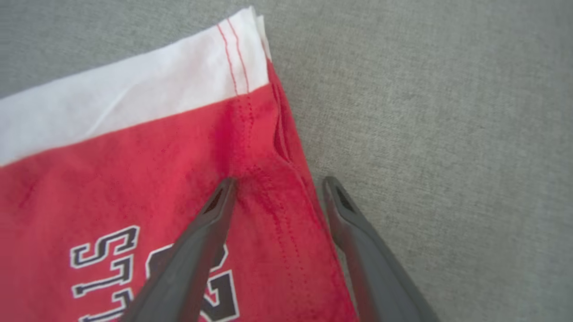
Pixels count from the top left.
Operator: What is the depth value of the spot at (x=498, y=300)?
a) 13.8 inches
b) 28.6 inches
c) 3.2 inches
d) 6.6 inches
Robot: c
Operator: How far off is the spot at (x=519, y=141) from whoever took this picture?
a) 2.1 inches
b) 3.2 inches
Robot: b
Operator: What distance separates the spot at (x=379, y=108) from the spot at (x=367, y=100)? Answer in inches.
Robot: 0.2 inches
